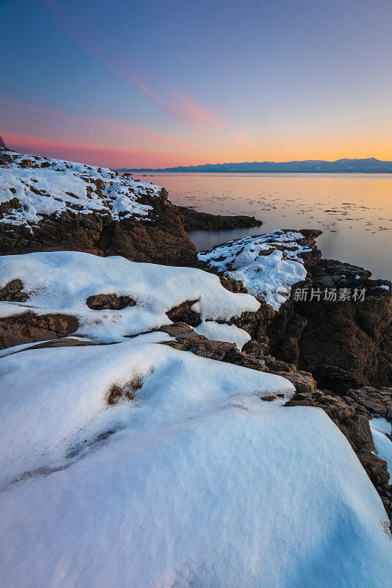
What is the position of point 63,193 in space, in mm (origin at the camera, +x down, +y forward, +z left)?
(-11729, 27000, 15467)

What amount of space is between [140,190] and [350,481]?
134 ft

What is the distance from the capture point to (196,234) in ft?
194

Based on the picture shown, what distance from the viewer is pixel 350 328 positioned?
56.2 feet

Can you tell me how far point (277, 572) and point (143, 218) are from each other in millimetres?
34287

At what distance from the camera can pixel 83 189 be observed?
1168 inches

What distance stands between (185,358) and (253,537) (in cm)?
487

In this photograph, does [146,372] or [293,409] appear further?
[146,372]

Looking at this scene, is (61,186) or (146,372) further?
(61,186)

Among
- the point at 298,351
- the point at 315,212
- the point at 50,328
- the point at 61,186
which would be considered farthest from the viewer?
the point at 315,212

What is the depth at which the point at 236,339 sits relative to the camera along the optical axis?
1348 centimetres

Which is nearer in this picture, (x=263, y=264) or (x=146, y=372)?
(x=146, y=372)

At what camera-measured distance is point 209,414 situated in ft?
17.7

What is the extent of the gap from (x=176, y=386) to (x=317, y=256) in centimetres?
2638

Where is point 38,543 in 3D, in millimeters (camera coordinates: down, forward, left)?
(3250, 3008, 2048)

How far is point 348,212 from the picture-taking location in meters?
68.6

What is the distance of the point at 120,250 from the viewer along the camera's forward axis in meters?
26.9

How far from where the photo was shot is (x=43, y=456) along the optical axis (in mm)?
4562

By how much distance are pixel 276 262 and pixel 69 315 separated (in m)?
18.6

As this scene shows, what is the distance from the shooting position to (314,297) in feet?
63.3

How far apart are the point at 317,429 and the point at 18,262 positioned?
1557 cm

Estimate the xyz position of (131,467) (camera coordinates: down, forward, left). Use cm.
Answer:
(297, 396, 111)

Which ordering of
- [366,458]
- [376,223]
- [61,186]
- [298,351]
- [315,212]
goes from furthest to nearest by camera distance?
[315,212]
[376,223]
[61,186]
[298,351]
[366,458]
